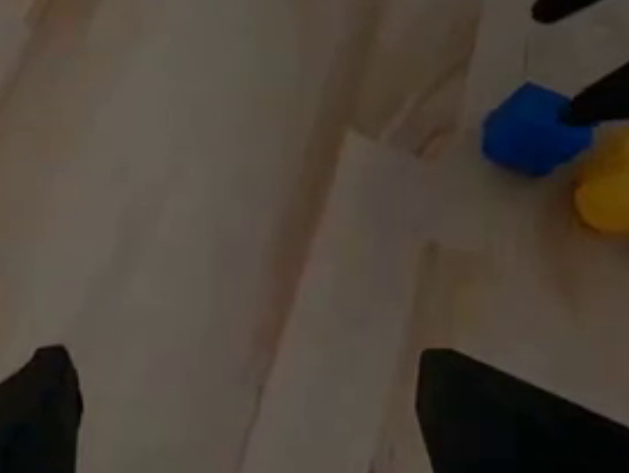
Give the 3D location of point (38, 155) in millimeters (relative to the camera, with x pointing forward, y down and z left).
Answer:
(279, -32, 107)

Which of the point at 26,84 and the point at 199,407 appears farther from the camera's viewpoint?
the point at 26,84

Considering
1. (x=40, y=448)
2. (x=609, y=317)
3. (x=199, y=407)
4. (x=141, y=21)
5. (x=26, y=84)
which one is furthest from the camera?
(x=609, y=317)

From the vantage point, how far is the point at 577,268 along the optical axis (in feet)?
1.13

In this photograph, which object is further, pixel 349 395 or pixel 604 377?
pixel 604 377

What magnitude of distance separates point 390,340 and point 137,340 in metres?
0.10

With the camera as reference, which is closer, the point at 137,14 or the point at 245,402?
the point at 245,402

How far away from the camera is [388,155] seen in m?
0.33

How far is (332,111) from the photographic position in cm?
33.0

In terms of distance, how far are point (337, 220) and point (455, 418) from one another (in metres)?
0.22

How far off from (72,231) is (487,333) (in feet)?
0.56

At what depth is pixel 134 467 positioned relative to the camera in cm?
25.2

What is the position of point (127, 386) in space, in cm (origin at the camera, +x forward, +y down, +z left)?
(26.0, 5.4, 6.7)

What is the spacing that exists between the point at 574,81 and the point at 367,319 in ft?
0.55

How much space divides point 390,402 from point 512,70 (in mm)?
174

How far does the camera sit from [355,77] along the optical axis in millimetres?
341

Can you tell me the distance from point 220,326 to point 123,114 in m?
0.10

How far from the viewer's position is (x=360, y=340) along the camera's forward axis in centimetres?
29.8

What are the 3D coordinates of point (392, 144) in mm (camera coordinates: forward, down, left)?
(335, -40, -33)

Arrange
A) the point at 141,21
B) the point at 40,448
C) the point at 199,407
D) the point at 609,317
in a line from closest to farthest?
the point at 40,448 < the point at 199,407 < the point at 141,21 < the point at 609,317

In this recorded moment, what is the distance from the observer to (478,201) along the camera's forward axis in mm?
339

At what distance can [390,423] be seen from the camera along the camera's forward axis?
0.951ft

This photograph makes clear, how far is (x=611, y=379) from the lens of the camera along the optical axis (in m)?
0.33
